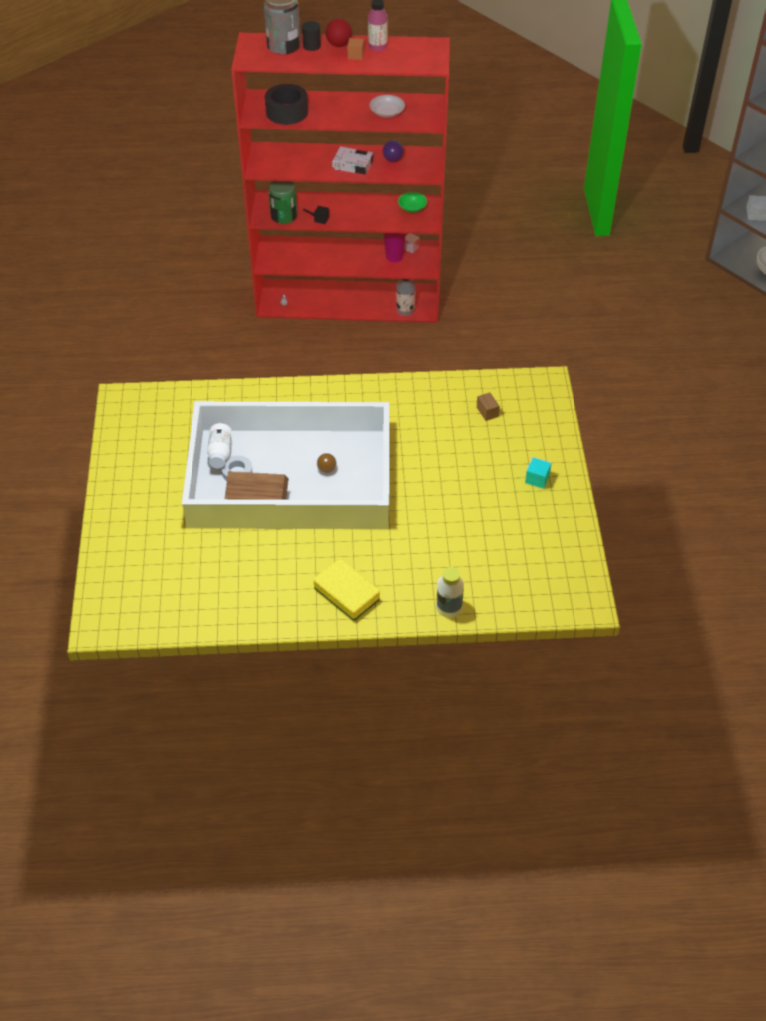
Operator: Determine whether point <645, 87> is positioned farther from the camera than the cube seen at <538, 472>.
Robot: Yes.
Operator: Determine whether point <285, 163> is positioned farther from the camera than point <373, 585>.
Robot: Yes.
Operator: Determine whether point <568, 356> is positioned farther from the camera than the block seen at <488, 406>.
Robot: Yes.
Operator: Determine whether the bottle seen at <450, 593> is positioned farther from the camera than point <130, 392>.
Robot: No.
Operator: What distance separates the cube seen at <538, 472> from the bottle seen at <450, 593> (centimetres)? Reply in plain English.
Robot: It's about 36 cm.
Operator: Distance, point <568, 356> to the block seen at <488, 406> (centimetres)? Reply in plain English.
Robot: That's roughly 117 cm.
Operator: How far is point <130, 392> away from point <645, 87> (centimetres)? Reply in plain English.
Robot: It comes to 258 cm.
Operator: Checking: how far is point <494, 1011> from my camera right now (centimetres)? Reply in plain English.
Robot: Close to 257 cm.
